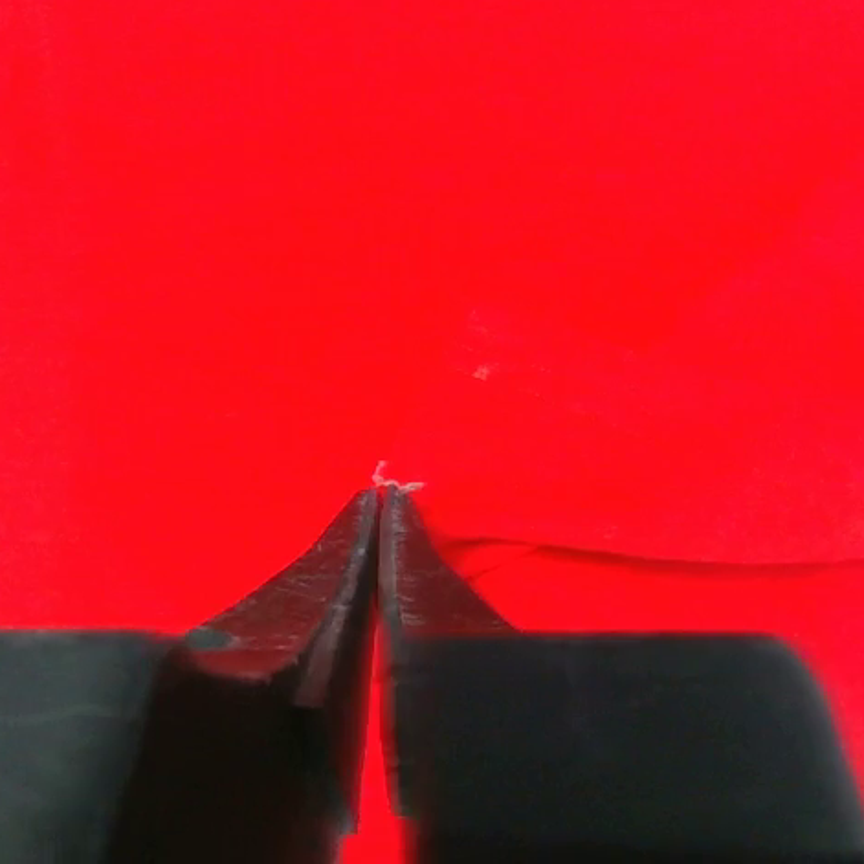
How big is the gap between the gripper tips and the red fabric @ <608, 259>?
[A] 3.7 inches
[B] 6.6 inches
A
